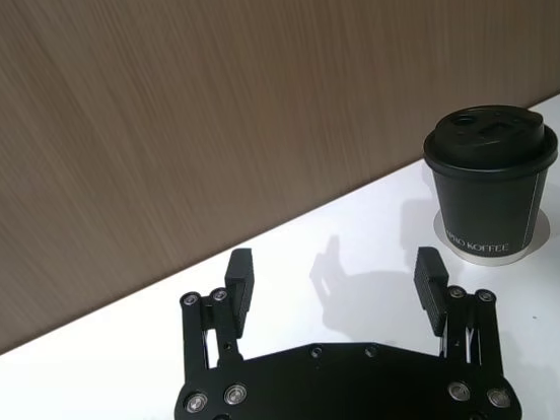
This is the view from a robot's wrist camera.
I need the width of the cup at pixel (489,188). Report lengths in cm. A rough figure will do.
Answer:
Something like 7 centimeters.
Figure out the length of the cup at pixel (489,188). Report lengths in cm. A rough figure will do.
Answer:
My estimate is 11 centimeters.
